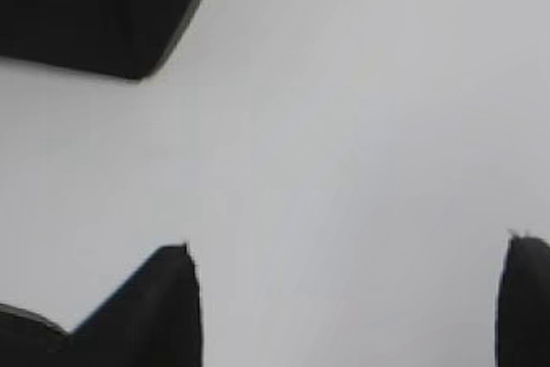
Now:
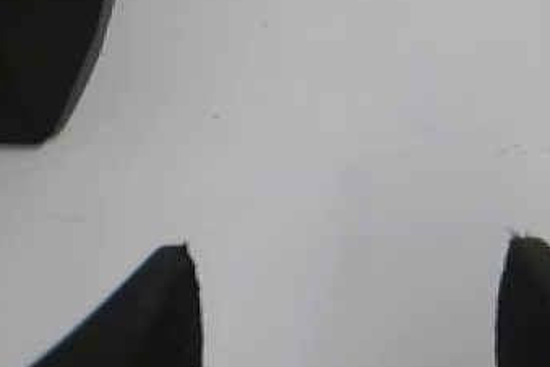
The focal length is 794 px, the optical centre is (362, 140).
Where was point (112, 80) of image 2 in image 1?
[210, 28]
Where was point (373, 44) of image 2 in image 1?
[459, 29]
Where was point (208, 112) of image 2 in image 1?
[294, 73]
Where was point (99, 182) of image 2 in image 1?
[188, 124]
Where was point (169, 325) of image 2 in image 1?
on the gripper
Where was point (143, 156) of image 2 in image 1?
[230, 105]
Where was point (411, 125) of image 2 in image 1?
[484, 114]
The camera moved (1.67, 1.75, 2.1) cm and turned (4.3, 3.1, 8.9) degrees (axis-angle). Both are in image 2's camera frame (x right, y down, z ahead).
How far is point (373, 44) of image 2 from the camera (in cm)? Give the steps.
Same point in image 1: (459, 29)
Lens distortion: small
With the camera's turn undone = (459, 29) rotated by (-4.3, -3.1, -8.9) degrees = (402, 79)
Disparity in y = 79 − 44 = 35 px
Pixels from centre = 79 − 140 = -61 px
Depth = (focal length × move down − pixels from centre × move ahead) / disparity = (794 × 1.75 − (-61) × 2.1) / 35 = (1389.5 − (-128.1)) / 35 = 1517.6 / 35 = 43.4 cm
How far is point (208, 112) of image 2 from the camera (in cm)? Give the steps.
Same point in image 1: (294, 73)
Lens distortion: small
With the camera's turn undone = (294, 73) rotated by (-4.3, -3.1, -8.9) degrees = (246, 147)
Disparity in x = 246 − 208 = 38 px
Pixels from centre = 246 − 362 = -116 px
Depth = (focal length × move right − pixels from centre × move ahead) / disparity = (794 × 1.67 − (-116) × 2.1) / 38 = (1325.98 − (-243.6)) / 38 = 1569.58 / 38 = 41.3 cm
